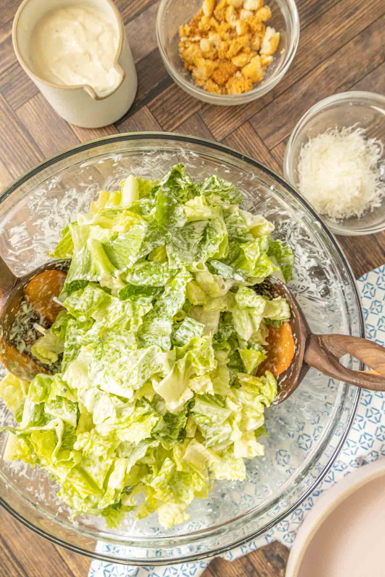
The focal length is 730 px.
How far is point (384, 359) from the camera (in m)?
0.470
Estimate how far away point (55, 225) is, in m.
0.557
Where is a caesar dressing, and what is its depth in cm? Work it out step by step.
Pixel: (77, 48)
Endpoints: (36, 24), (120, 77)
Apparent size = sqrt((120 - 36)**2 + (77 - 24)**2) = 99 px
Physical size ~ 7.5 cm
Distance from the camera = focal length * physical size / apparent size = 730 * 7.5 / 99 = 55.3 cm
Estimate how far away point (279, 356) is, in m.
0.522
